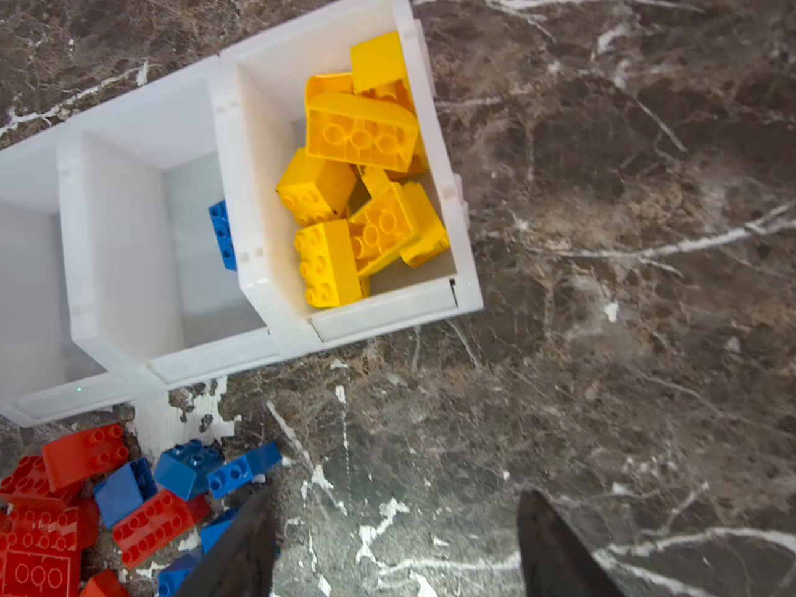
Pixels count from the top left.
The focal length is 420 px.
To slide the blue brick at 189,461 away from the yellow brick at 337,286, which way do I push it, right or left, from the camera's view?
=> left
Suppose the yellow brick at 337,286 and the blue brick at 189,461 trade spots. Would the yellow brick at 337,286 then be the one farther left in the image?
=> yes
Measuring distance in pixels from the image's bottom edge, which of the blue brick at 189,461 or the yellow brick at 337,286 is farther?
=> the yellow brick
